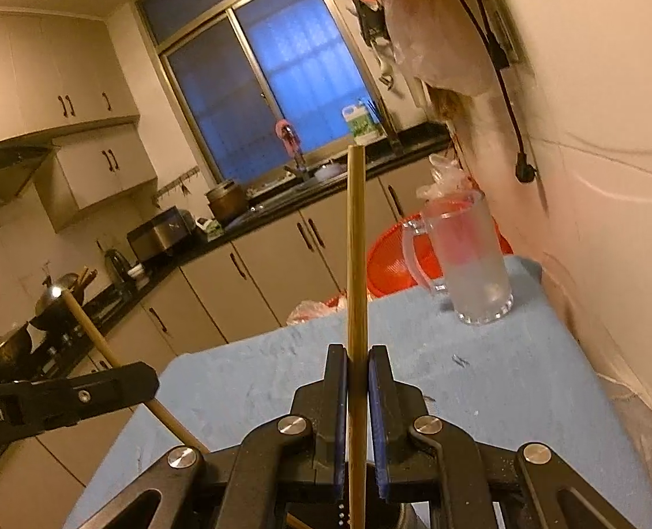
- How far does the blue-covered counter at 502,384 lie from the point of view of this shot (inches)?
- Its depth is about 11.9 in.
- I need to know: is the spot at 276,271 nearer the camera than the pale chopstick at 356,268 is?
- nope
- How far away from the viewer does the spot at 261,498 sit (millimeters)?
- 56 mm from the camera.
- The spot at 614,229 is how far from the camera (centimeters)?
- 31.9 cm.
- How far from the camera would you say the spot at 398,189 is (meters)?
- The spot at 398,189 sits about 1.409 m away.
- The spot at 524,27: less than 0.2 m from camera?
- nope
